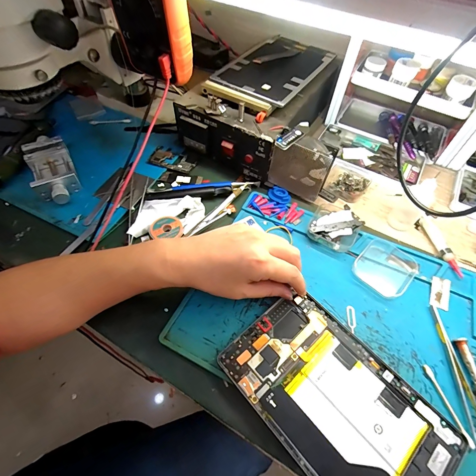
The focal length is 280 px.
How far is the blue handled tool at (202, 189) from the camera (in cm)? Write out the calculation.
Opposite edges: (146, 193), (259, 185)
Physical size across the view ≈ 17.1 cm
Size in the image = √((259 - 146)² + (193 - 185)²) = 113 px
Distance = focal length · physical size / size in the image = 280 · 17.1 / 113 = 42.4 cm
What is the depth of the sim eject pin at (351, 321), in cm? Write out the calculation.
Opposite edges: (349, 305), (352, 333)
Physical size across the view ≈ 3.2 cm
Size in the image = √((352 - 349)² + (333 - 305)²) = 28 px
Distance = focal length · physical size / size in the image = 280 · 3.2 / 28 = 32.0 cm
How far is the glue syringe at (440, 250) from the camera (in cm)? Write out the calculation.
Opposite edges: (421, 216), (462, 277)
Physical size across the view ≈ 9.8 cm
Size in the image = √((462 - 421)² + (277 - 216)²) = 73 px
Distance = focal length · physical size / size in the image = 280 · 9.8 / 73 = 37.6 cm
